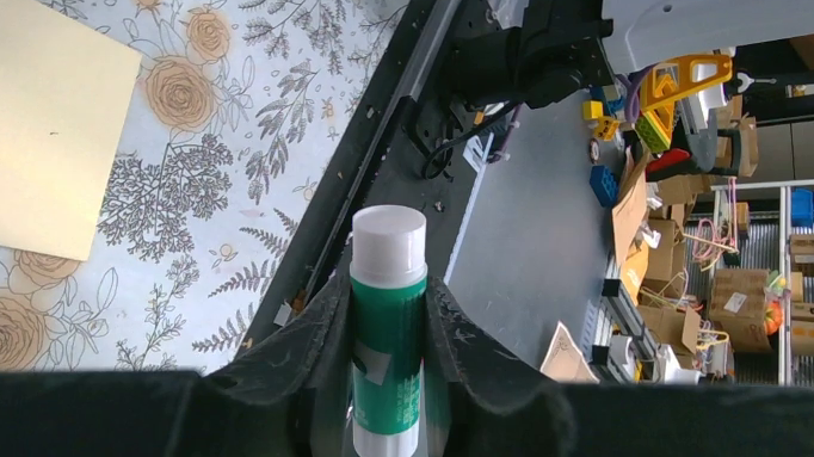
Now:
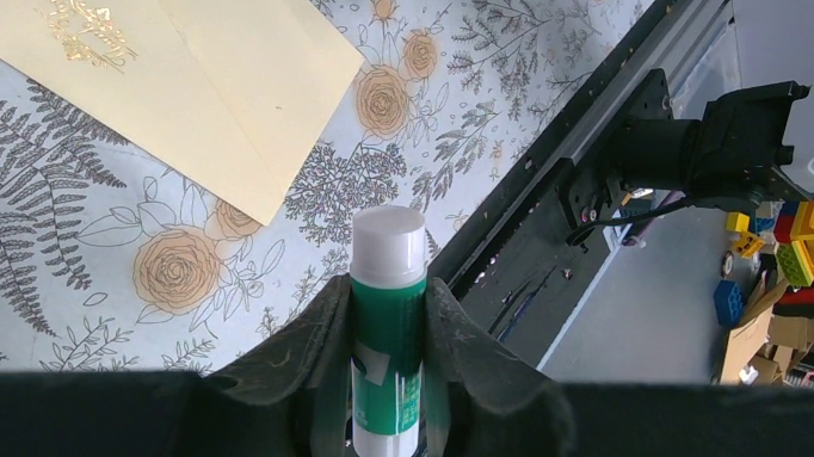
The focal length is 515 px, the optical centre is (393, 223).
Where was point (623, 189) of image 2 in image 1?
[469, 110]
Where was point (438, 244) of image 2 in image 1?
[293, 219]
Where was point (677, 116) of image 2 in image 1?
[504, 26]
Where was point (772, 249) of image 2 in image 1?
[630, 126]
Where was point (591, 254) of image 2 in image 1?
[458, 181]
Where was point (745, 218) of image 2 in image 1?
[598, 105]
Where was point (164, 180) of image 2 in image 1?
out of view
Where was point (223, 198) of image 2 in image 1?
[20, 248]
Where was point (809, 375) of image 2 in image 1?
[702, 222]
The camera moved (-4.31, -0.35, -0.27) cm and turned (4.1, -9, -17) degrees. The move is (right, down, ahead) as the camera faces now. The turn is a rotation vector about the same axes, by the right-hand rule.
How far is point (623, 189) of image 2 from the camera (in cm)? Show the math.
In image 1: (469, 110)
Lens distortion: small
With the camera's turn undone = (469, 110) rotated by (-4.1, 9, 17) degrees = (577, 184)
Parallax in x = 577 - 623 = -46 px
Pixels from centre = 577 - 393 = 184 px
Depth = (focal length * move right - pixels from centre * move ahead) / parallax = (515 * (-4.31) - 184 * (-0.27)) / (-46) = (-2219.65 - (-49.68)) / (-46) = -2169.97 / (-46) = 47.2 cm
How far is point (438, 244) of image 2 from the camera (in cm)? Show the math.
In image 1: (293, 219)
Lens distortion: small
With the camera's turn undone = (293, 219) rotated by (-4.1, 9, 17) degrees = (374, 238)
Parallax in x = 374 - 438 = -64 px
Pixels from centre = 374 - 393 = -19 px
Depth = (focal length * move right - pixels from centre * move ahead) / parallax = (515 * (-4.31) - (-19) * (-0.27)) / (-64) = (-2219.65 - 5.13) / (-64) = -2224.78 / (-64) = 34.8 cm
